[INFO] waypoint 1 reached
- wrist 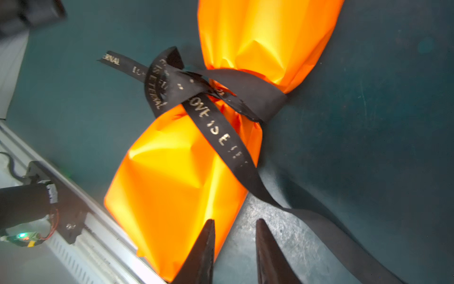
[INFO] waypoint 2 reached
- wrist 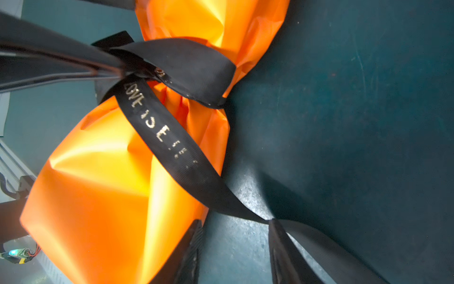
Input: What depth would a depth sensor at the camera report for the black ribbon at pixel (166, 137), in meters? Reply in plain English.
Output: 0.100 metres, roughly.
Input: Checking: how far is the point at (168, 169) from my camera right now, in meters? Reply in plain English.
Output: It's roughly 0.098 metres from the lens.
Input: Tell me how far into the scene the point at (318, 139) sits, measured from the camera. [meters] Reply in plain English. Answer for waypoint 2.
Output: It's roughly 0.124 metres from the lens.
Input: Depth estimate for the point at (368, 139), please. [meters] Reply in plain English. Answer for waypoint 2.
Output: 0.111 metres or so.
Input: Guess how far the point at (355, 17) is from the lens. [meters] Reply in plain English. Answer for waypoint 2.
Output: I'd estimate 0.114 metres.
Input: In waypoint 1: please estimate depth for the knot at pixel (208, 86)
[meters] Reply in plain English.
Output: Approximately 0.144 metres.
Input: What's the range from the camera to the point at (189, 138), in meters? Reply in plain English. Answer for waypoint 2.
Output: I'd estimate 0.100 metres.
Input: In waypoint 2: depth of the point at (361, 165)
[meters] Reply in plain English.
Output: Approximately 0.112 metres.
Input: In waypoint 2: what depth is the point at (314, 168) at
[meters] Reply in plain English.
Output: 0.125 metres, roughly.
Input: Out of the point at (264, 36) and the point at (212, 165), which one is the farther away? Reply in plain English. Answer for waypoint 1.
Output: The point at (212, 165), by depth.
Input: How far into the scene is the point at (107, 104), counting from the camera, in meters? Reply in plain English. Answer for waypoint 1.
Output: About 0.294 metres.
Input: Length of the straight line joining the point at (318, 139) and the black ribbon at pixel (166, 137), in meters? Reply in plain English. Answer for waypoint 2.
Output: About 0.112 metres apart.
